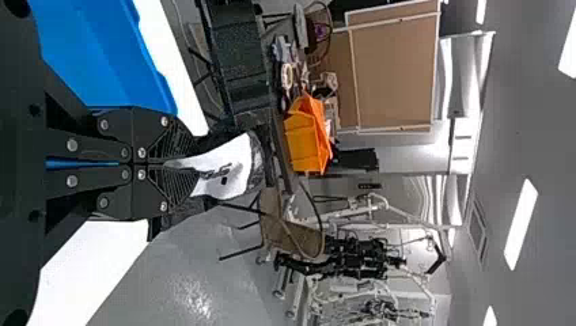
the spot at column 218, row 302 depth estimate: 218.7cm
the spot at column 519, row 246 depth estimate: 334.5cm
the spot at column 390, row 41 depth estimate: 320.8cm
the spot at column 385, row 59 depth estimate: 331.2cm
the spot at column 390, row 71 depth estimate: 337.6cm
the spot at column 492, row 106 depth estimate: 399.0cm
